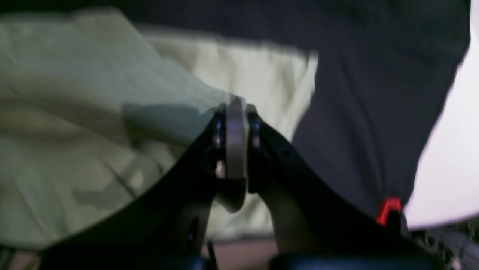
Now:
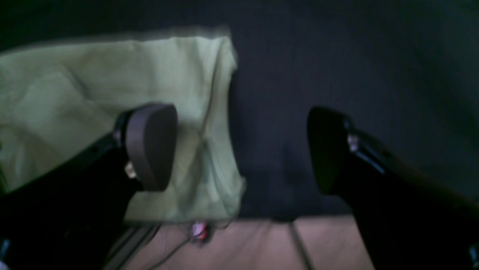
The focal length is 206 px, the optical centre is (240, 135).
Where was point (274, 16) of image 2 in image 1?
[255, 36]
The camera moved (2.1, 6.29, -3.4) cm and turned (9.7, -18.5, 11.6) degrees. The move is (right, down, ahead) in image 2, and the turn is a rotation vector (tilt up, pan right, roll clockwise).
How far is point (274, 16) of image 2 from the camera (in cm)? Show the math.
In image 1: (255, 36)
Lens distortion: small
Without the rotation = (255, 36) rotated by (-9.7, 18.5, -11.6) degrees = (305, 64)
Parallax in y = 64 - 16 = 48 px
Pixels from centre = 64 - 135 = -71 px
Depth = (focal length · move down - pixels from centre · move ahead) / parallax = (206 · 6.29 - (-71) · (-3.4)) / 48 = (1295.74 - 241.4) / 48 = 1054.34 / 48 = 22.0 cm
